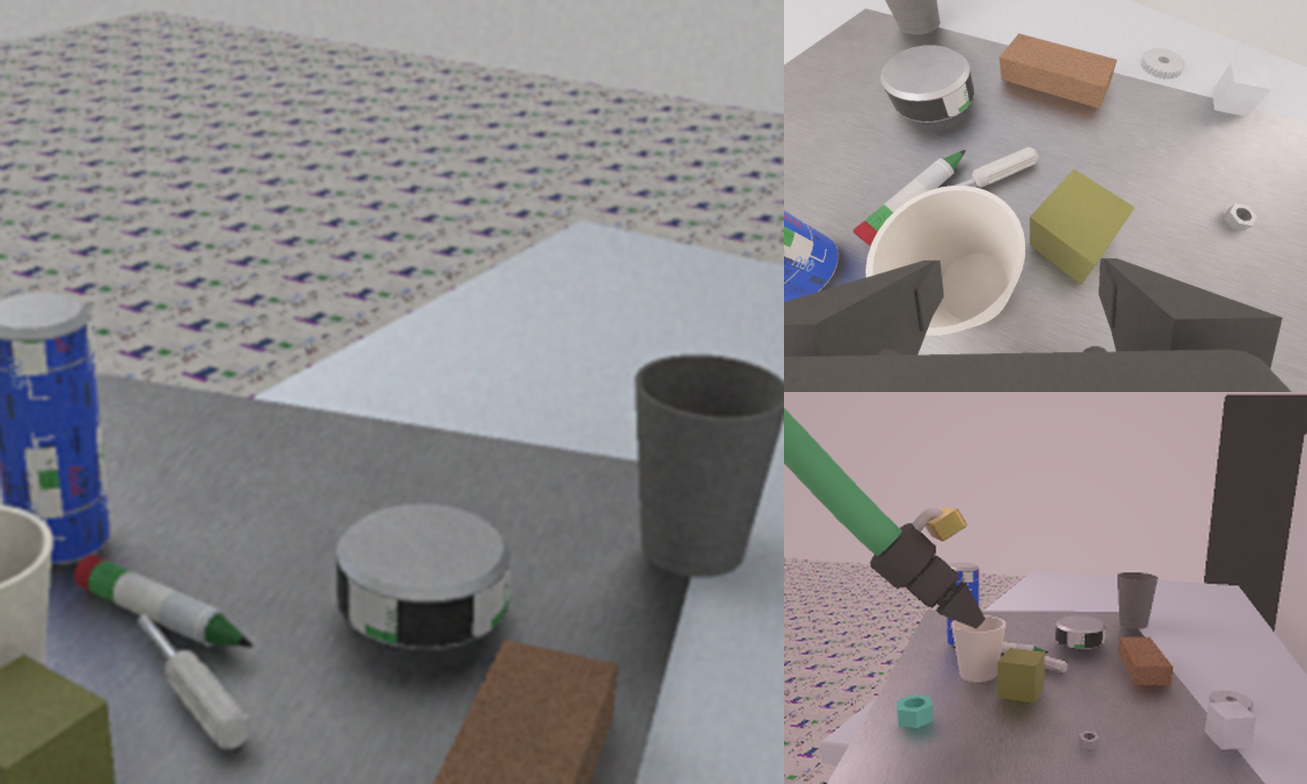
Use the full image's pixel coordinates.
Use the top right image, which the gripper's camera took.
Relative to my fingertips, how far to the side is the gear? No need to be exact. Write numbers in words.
Seventeen centimetres right.
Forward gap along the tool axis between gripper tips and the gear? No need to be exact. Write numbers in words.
Twenty-eight centimetres.
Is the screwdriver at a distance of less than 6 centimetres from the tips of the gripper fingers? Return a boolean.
False
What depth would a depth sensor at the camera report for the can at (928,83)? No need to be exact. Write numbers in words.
Twenty-six centimetres.
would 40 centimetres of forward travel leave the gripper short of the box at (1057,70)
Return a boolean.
False
